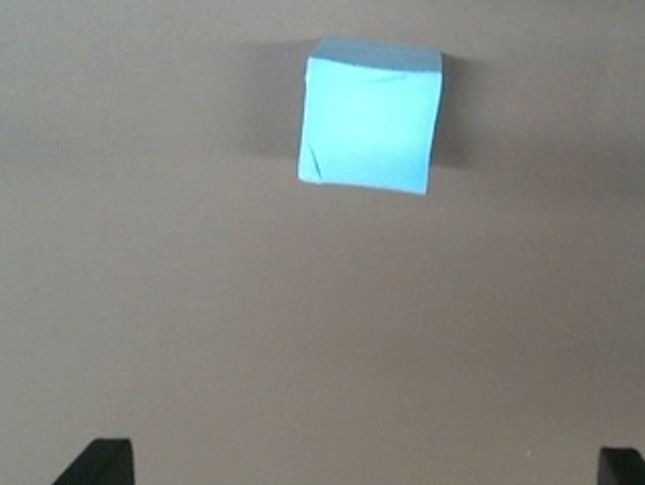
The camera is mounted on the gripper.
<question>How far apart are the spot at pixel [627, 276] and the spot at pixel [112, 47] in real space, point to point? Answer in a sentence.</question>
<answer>The vector from the spot at pixel [627, 276] to the spot at pixel [112, 47] has a length of 31.0 cm.</answer>
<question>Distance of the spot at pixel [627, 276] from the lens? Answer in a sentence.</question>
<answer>The range from the camera to the spot at pixel [627, 276] is 43.7 cm.</answer>
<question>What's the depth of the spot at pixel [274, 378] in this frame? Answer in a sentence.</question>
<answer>The spot at pixel [274, 378] sits 48.7 cm from the camera.</answer>
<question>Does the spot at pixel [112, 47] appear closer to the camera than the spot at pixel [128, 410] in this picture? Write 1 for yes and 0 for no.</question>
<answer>1</answer>
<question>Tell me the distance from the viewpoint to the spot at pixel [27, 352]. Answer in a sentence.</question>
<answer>The distance between the lens and the spot at pixel [27, 352] is 49.9 cm.</answer>
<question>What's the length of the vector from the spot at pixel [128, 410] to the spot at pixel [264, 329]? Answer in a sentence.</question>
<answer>The spot at pixel [264, 329] lies at a distance from the spot at pixel [128, 410] of about 10.4 cm.</answer>
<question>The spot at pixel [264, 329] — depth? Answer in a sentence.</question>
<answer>The range from the camera to the spot at pixel [264, 329] is 47.5 cm.</answer>
